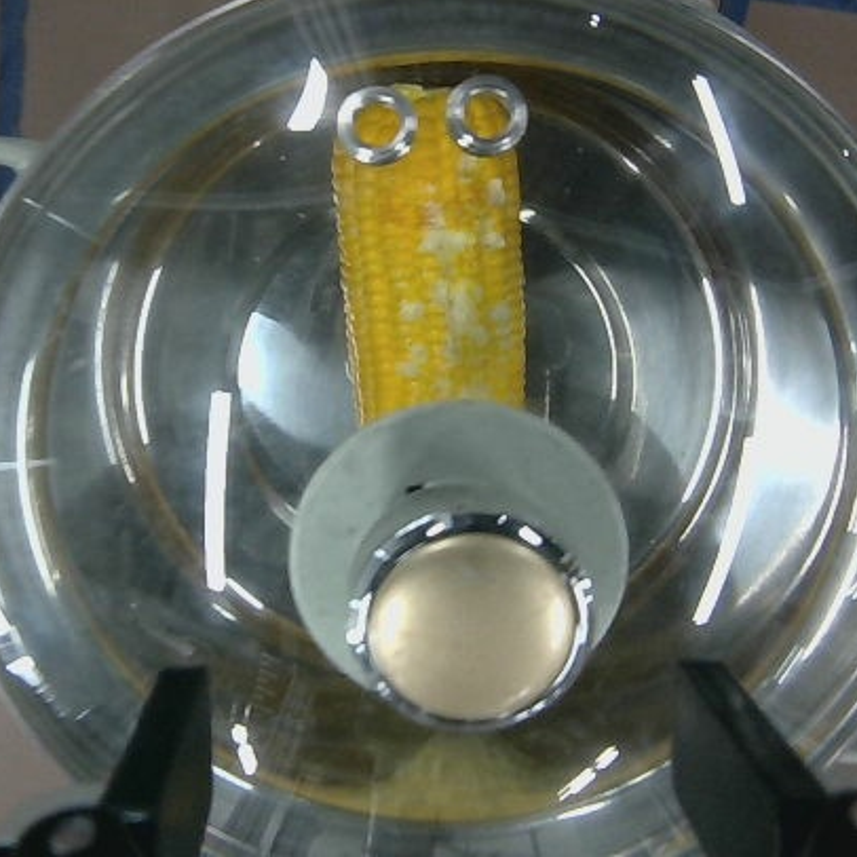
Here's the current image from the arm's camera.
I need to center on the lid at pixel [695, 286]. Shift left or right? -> Right
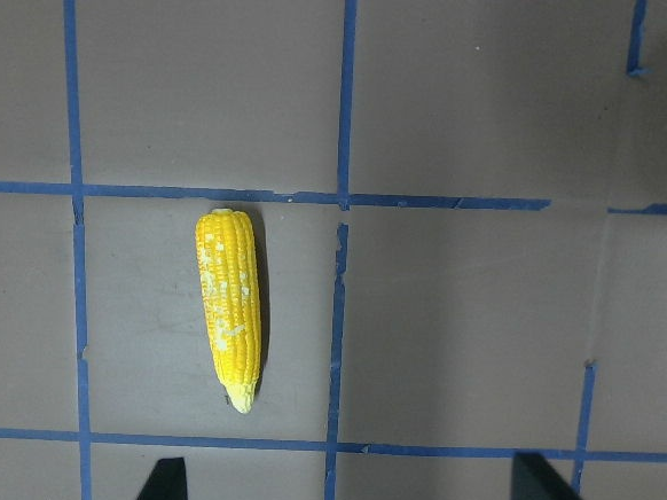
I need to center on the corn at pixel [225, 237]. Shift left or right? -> Left
